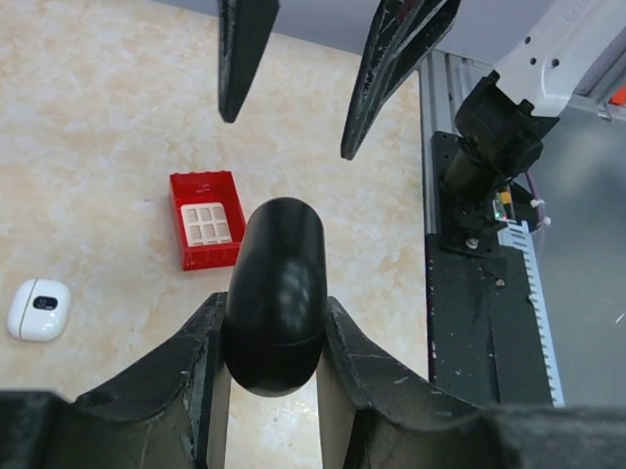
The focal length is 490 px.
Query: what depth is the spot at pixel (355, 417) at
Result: 2.7 in.
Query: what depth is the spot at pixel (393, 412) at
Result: 2.7 in.
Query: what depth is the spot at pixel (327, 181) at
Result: 22.9 in.
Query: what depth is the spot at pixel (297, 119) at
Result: 25.1 in.
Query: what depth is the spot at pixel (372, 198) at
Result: 22.9 in.
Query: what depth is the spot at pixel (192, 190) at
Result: 19.8 in.
